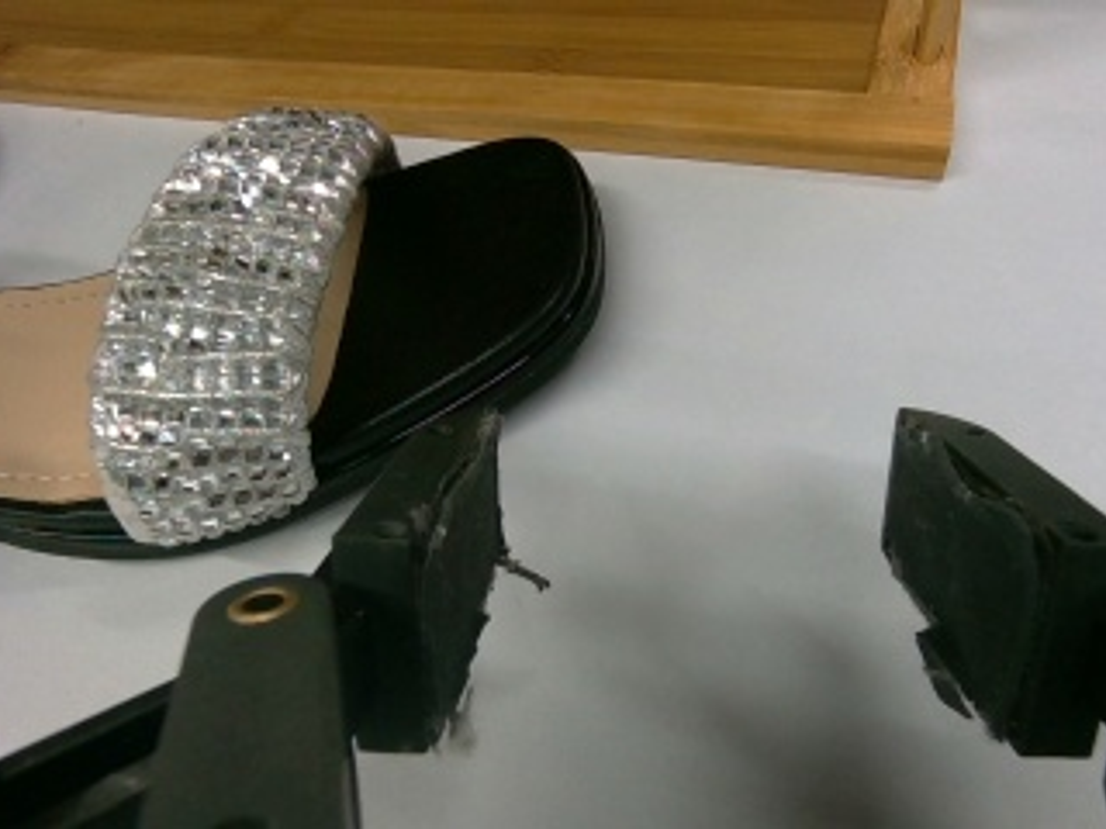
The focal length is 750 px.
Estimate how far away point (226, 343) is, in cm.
11.4
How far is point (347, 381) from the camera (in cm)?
13.8
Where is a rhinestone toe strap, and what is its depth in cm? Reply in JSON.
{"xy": [198, 378], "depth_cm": 11.2}
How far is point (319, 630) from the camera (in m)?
0.061
